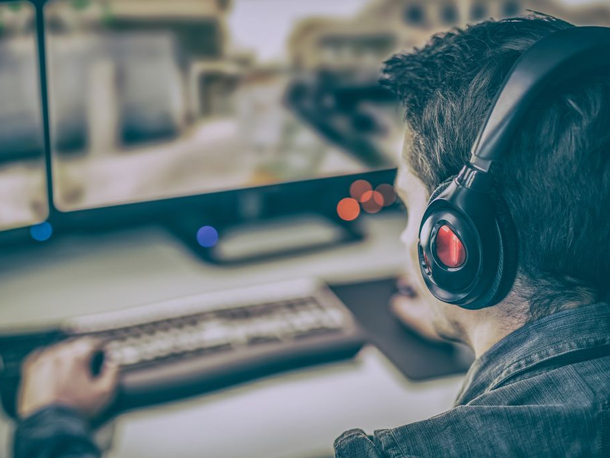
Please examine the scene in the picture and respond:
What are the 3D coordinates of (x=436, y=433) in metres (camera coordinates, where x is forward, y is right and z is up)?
(0.50, 0.09, -0.14)

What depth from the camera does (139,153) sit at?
3.34 feet

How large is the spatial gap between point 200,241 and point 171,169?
225mm

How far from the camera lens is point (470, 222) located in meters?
0.52

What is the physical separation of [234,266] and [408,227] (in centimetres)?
54

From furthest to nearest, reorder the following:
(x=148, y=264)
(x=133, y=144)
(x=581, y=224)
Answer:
(x=148, y=264), (x=133, y=144), (x=581, y=224)

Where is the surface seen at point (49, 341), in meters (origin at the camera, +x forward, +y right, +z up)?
(0.93, -0.34, -0.15)

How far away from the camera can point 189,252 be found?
48.8 inches

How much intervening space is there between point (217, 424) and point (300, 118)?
519 mm

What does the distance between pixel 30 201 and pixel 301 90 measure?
440 mm

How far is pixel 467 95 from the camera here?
1.80 ft

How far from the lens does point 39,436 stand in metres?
0.70

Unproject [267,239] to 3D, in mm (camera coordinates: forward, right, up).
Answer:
(1269, -68, -18)

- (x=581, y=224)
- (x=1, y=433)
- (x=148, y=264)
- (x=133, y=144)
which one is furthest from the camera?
(x=148, y=264)

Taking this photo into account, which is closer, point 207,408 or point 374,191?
point 207,408

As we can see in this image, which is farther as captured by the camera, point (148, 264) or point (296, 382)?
point (148, 264)

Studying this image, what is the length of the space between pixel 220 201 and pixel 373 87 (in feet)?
1.05

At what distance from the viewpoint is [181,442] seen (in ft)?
2.65

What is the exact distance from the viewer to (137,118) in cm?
100

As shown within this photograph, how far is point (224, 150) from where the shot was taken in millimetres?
1080

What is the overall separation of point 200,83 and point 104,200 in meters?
0.22

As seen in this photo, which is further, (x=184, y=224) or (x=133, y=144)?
(x=184, y=224)

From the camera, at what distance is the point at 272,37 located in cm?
105
